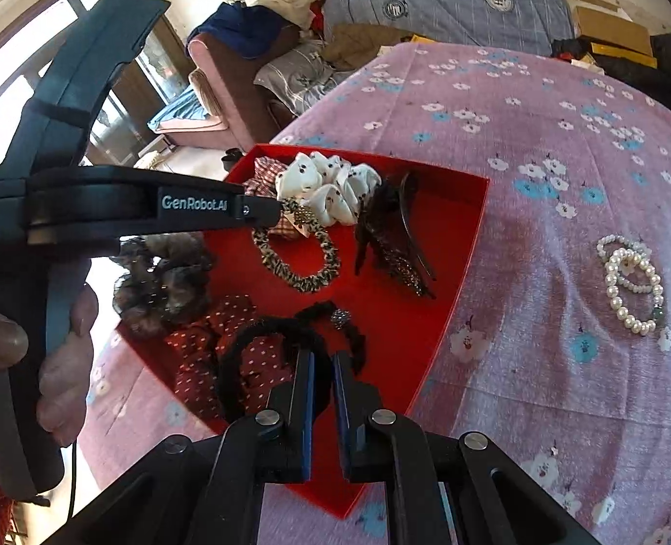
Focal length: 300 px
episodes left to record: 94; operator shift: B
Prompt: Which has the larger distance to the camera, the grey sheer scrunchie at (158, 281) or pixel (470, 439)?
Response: the grey sheer scrunchie at (158, 281)

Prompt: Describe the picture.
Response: A black gripper reaches over a red tray of scrunchies and hair accessories on a bed or table covered with a purple floral cloth, with pearl bracelets to the right and an armchair behind.

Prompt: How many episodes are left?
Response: 94 episodes

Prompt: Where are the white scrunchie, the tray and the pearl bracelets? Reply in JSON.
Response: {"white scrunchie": "in the red tray", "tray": "on the floral cloth", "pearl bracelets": "on the floral cloth, to the right of the tray"}

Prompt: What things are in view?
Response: A red tray, several scrunchies and hair ties, a dark hair clip, pearl bracelets, a floral cloth, a black gripper, part of a hand and an armchair are in view.

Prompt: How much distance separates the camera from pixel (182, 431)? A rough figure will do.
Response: 7 in

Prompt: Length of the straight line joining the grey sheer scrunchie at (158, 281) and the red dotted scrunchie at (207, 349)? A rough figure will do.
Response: 3 in

